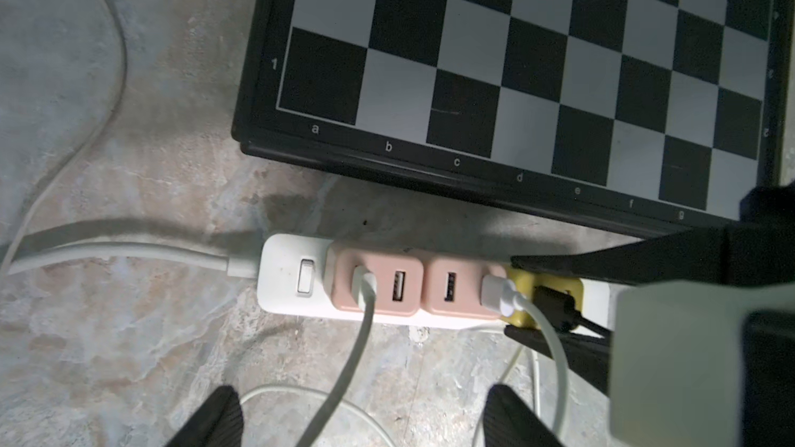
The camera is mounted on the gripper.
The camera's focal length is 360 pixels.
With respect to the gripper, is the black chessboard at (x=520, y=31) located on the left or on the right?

right

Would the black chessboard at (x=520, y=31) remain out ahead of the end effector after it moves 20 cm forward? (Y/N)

N

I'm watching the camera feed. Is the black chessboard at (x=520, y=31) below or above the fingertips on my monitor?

above

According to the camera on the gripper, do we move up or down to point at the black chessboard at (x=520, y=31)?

up

